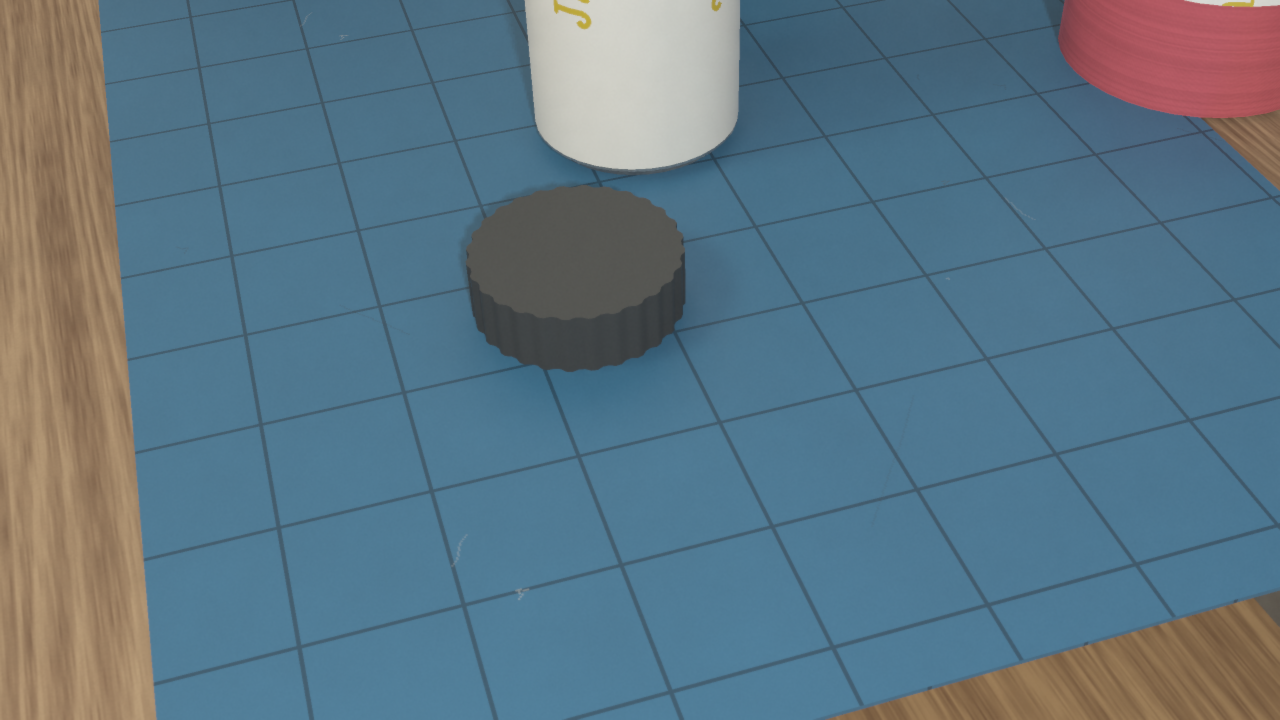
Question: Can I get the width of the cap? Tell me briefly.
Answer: That'd be about 5.8cm.

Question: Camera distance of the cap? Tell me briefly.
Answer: Around 40.9cm.

